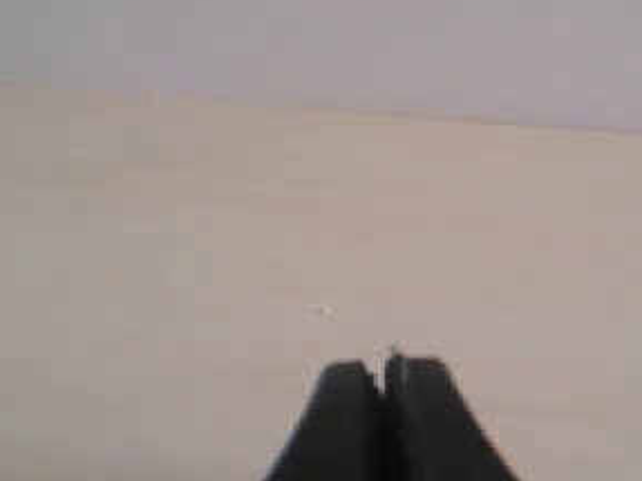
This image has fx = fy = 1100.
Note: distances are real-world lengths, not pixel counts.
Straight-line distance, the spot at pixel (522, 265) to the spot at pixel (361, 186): 4.4 in.
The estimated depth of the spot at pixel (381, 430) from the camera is 4.0 in.
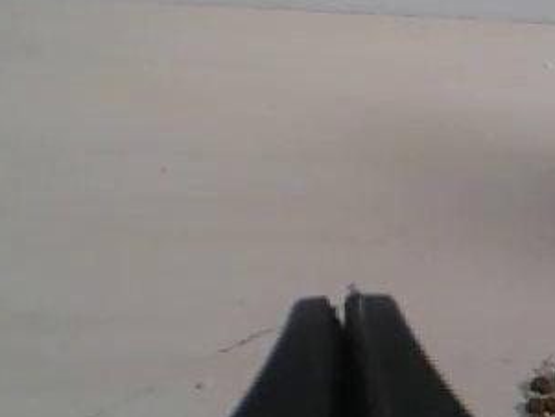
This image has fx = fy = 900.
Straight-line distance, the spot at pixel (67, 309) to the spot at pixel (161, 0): 13.0 in.
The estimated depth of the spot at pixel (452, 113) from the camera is 22.3 in.
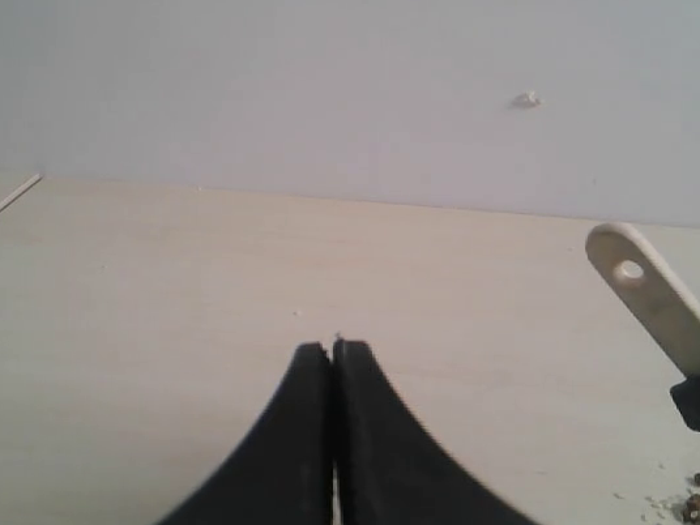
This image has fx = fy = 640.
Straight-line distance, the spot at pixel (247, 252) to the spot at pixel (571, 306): 11.2 in.
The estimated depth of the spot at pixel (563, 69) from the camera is 24.0 in.
